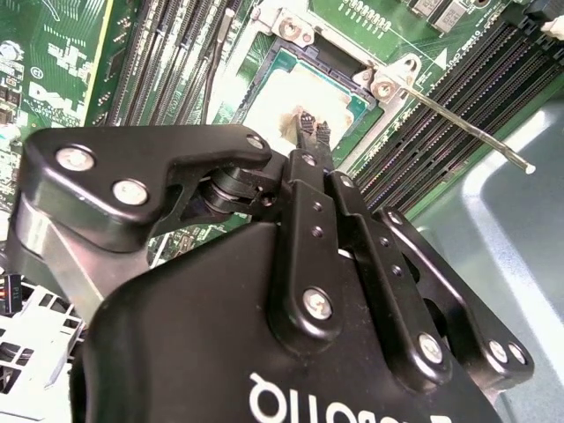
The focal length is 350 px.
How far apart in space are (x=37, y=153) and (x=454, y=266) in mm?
167

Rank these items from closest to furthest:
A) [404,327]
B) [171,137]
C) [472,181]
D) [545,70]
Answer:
[404,327] → [171,137] → [545,70] → [472,181]

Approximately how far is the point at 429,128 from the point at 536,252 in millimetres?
69

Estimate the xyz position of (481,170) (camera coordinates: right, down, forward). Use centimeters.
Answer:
(10.1, -2.0, 17.4)

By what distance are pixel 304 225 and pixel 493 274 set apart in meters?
0.10

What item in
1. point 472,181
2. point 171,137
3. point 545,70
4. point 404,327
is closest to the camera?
point 404,327

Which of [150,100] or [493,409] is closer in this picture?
[493,409]

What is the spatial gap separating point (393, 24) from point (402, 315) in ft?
0.37

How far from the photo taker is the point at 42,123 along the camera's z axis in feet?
0.56

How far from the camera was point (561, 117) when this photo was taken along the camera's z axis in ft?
0.49

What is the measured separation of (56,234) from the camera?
7.0 cm

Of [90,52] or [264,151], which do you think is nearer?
[264,151]

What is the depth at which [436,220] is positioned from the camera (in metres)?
0.19

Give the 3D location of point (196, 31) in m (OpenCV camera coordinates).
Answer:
(-0.034, -0.072, 0.139)

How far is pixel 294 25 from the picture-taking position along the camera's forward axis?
131 mm

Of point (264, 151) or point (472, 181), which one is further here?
point (472, 181)

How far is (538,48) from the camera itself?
137mm

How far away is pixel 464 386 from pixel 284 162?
89 mm

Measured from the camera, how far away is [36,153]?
0.07 metres

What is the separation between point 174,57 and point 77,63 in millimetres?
45

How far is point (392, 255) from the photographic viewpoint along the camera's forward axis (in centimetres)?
9.9

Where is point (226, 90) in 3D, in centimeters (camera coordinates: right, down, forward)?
(-2.4, -5.3, 15.5)

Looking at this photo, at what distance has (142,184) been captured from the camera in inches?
3.03
